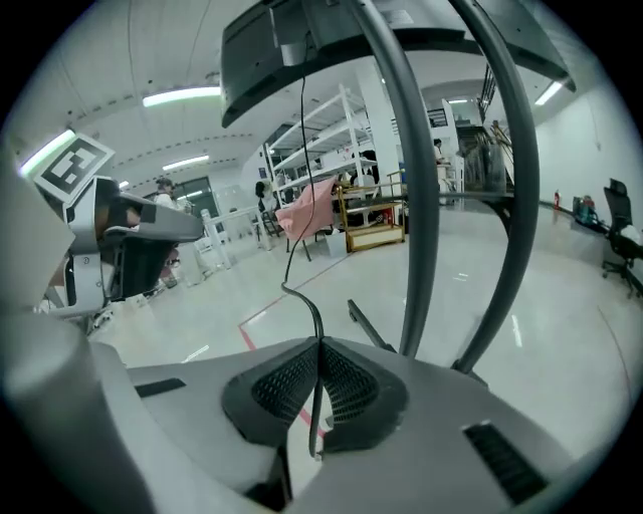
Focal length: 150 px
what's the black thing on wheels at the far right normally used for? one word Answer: Sitting
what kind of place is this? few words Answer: Bright indoor workshop or lab
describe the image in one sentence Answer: A fisheye view past a grey gripper with black ribbed fingers shows a dangling black cable, a screen on dark curved tubes, and a bright room with white shelving, a pink cloth and a glossy pale floor.
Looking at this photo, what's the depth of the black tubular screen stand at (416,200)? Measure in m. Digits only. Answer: 0.20
